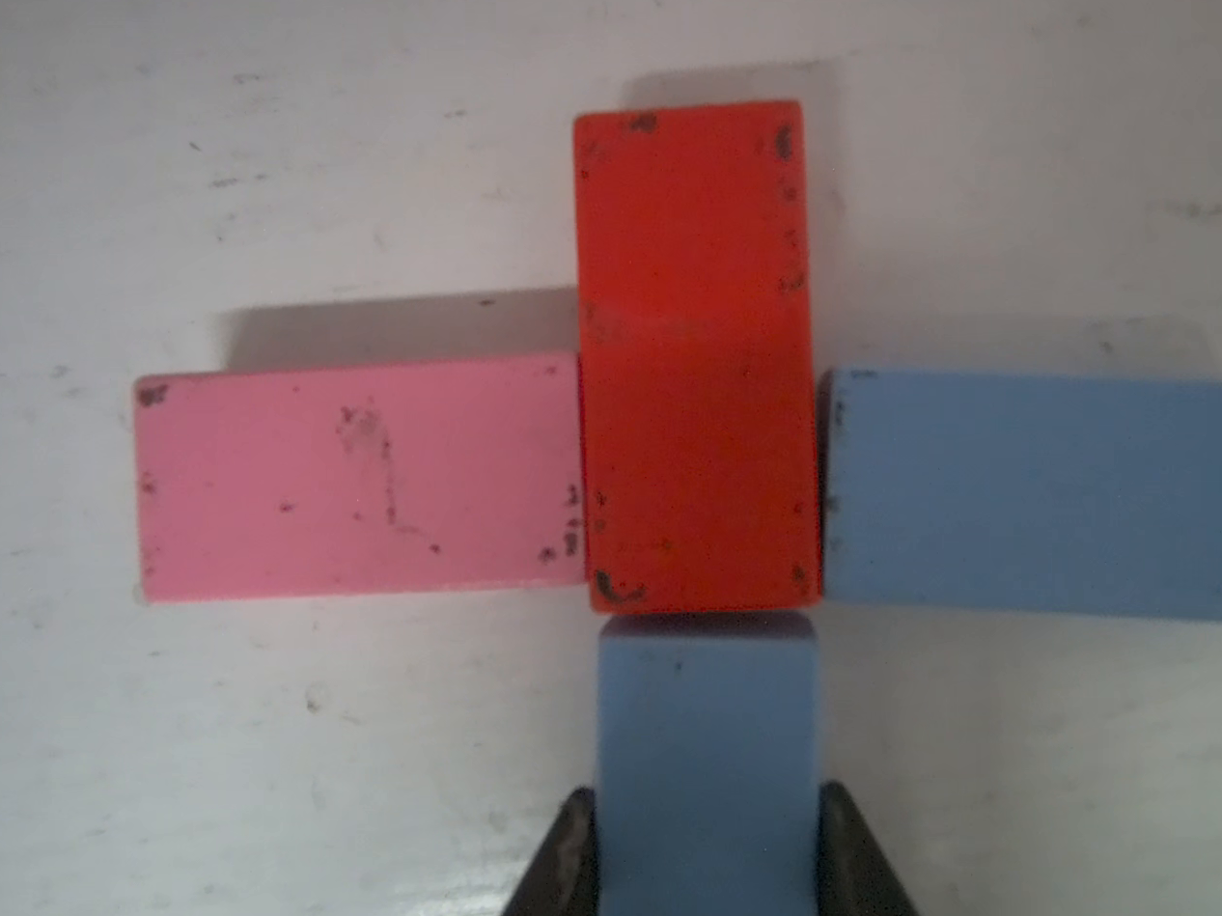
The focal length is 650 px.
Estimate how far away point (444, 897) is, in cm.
10.0
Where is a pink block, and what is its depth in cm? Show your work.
Location: (357, 482)
Opposite edges: (136, 487), (580, 468)
Size in the image = √((580 − 136)² + (487 − 468)²) = 444 px
Actual size ≈ 5.8 cm
Depth = focal length × actual size / size in the image = 650 × 5.8 / 444 = 8.5 cm
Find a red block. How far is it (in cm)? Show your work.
Location: (693, 349)
Opposite edges: (580, 362), (812, 353)
Size in the image = √((812 − 580)² + (362 − 353)²) = 232 px
Actual size ≈ 2.9 cm
Depth = focal length × actual size / size in the image = 650 × 2.9 / 232 = 8.1 cm
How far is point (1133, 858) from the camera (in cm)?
9.5
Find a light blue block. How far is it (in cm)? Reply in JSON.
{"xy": [1069, 495], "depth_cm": 8.1}
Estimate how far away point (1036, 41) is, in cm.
9.4
